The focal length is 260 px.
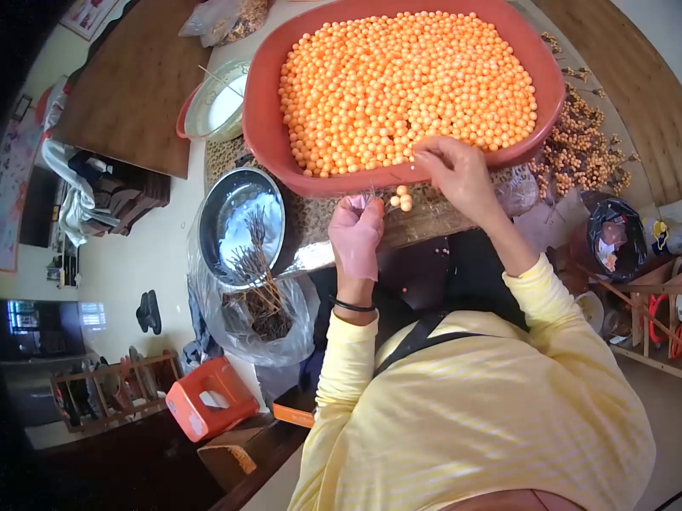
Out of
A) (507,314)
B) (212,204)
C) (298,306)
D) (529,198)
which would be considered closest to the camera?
(529,198)

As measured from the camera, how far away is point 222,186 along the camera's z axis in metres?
0.448

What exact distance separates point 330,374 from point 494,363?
0.717 feet

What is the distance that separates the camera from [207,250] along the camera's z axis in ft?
1.513

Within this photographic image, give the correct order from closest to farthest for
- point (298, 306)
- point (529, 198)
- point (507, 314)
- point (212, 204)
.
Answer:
point (529, 198) < point (507, 314) < point (212, 204) < point (298, 306)

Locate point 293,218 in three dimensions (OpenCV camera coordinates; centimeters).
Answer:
(-7.9, -6.0, 42.5)

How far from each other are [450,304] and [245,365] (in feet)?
3.065

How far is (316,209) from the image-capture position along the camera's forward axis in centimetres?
41.8

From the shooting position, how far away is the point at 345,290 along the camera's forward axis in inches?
12.71

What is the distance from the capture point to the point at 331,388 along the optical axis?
1.112 ft

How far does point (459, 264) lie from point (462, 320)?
15.3 centimetres

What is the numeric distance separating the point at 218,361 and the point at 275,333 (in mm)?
413

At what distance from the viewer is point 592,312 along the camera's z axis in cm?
50.7

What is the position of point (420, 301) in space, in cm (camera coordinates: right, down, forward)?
(26.3, 15.5, 83.7)

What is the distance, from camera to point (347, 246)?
1.035ft

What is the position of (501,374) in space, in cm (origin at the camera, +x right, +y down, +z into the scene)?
(15.7, 12.3, 20.8)

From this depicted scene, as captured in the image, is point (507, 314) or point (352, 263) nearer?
point (352, 263)

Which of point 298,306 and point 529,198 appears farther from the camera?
point 298,306

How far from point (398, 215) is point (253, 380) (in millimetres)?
989

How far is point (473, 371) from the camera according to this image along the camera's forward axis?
9.14 inches

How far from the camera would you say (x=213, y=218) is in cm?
46.7

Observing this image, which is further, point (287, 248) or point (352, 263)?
point (287, 248)

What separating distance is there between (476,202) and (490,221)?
0.095 ft
